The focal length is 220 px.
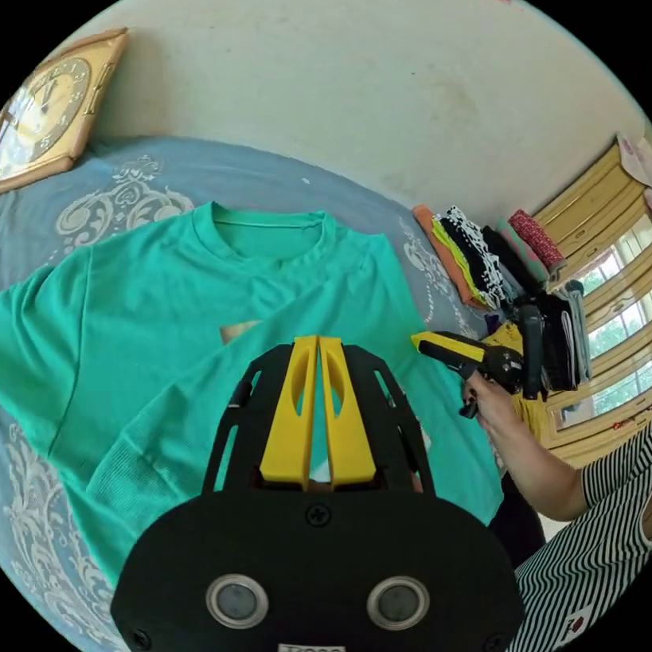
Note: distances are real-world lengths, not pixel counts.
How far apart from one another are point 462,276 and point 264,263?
0.737 m

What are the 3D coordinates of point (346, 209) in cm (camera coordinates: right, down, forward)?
(6.1, -33.7, 60.6)

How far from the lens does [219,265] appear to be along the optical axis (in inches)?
12.16

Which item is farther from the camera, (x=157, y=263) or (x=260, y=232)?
(x=260, y=232)

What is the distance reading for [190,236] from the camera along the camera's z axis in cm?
30.4

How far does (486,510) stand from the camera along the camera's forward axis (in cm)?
33.4

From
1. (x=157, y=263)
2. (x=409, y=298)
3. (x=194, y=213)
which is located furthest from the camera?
(x=409, y=298)

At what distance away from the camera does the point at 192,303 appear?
26.3 cm

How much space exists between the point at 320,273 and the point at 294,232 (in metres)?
0.108

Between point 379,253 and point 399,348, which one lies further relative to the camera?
point 379,253

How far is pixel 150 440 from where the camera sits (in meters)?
0.167

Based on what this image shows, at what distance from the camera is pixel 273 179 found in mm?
503

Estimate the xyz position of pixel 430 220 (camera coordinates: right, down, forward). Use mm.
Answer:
(445, -459, 854)

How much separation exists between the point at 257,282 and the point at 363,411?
296 millimetres

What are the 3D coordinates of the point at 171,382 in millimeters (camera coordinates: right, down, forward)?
(-172, 60, 208)

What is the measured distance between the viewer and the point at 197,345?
24.5cm

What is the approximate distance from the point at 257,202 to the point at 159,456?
0.477 meters

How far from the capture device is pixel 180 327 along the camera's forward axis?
0.242m

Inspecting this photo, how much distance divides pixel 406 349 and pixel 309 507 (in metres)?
0.423

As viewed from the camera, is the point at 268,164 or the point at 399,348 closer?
the point at 399,348

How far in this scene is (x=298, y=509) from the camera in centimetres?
4.4

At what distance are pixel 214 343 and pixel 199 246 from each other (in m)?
0.165

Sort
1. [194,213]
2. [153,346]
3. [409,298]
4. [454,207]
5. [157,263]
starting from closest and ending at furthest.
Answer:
[153,346] < [157,263] < [194,213] < [409,298] < [454,207]
